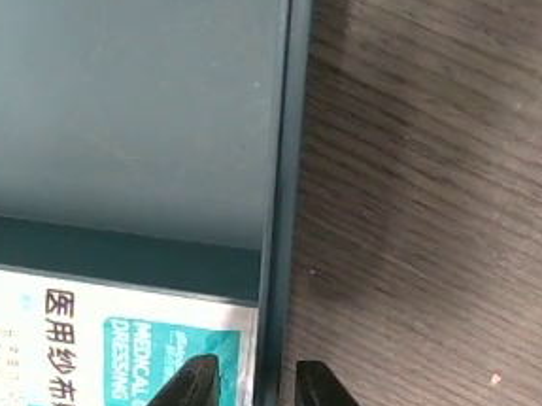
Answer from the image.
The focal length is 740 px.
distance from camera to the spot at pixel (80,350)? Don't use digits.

One hundred seventy millimetres.

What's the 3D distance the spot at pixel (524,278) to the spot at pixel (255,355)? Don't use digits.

Fifty-nine millimetres.

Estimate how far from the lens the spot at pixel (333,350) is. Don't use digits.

One hundred sixty-nine millimetres.

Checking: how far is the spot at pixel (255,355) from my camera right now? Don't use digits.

One hundred forty-eight millimetres.

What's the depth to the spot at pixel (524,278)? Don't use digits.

One hundred fifty-six millimetres.

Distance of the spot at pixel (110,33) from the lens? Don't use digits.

One hundred fifty-four millimetres.

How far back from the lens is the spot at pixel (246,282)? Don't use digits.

One hundred fifty-four millimetres.

